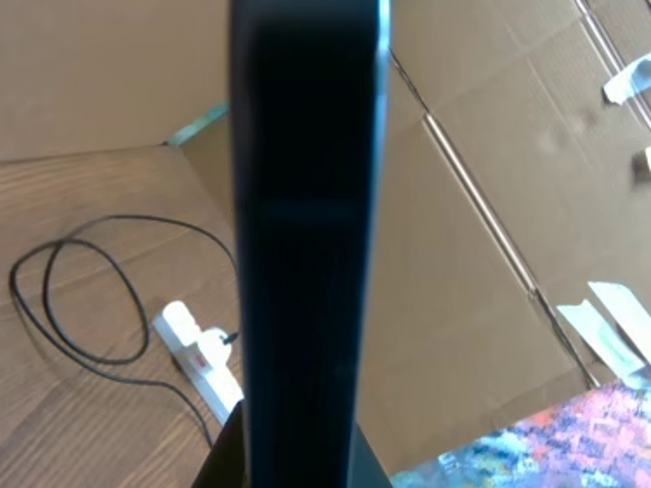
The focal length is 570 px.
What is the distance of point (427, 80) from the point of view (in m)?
1.023

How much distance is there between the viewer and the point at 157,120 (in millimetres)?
901

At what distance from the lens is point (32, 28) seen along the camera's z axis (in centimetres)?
46.1

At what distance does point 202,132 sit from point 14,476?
0.771 meters

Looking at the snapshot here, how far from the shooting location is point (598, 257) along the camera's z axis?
3.419 feet

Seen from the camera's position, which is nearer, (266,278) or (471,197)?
(266,278)

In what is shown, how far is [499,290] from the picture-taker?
3.554 feet

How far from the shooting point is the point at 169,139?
1.057m

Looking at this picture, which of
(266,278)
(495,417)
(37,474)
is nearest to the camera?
(266,278)

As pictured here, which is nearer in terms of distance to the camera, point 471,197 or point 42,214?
point 42,214

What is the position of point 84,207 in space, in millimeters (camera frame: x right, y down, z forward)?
(-328, -50, 753)

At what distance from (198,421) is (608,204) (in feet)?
2.581

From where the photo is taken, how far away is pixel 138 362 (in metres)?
0.688

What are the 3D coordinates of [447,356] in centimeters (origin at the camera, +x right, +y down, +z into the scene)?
(23.8, 22.1, 112.6)

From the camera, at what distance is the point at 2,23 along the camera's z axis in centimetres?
42.9

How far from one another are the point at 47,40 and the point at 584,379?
1053 millimetres

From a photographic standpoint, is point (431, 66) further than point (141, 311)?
Yes

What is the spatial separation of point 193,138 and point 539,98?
655mm

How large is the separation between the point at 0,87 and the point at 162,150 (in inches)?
20.87

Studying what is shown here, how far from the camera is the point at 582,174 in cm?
101.4

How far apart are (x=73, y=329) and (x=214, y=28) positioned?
404 millimetres

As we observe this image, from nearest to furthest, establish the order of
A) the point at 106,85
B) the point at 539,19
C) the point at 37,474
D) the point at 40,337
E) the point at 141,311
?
1. the point at 37,474
2. the point at 40,337
3. the point at 106,85
4. the point at 141,311
5. the point at 539,19

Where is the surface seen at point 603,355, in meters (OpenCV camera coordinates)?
(0.521, 0.208, 1.080)
